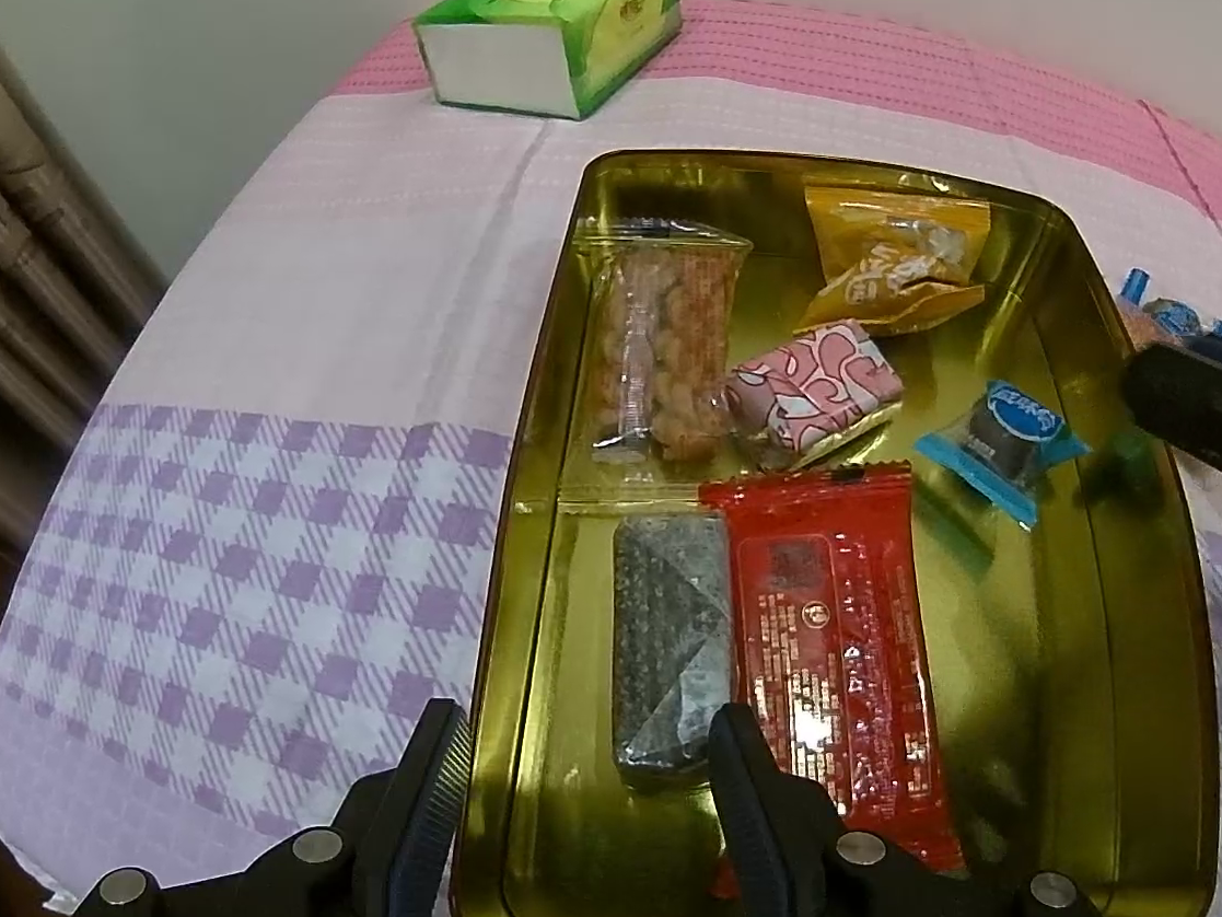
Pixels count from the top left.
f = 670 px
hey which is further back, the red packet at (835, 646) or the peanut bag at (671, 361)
the peanut bag

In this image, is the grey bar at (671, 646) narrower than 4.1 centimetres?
yes

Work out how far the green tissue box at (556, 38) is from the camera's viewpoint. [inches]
10.1 inches

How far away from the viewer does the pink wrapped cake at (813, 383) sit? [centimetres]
18.4 centimetres

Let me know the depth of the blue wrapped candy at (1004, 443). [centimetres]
17.2 centimetres

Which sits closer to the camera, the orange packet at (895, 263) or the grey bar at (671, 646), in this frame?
the grey bar

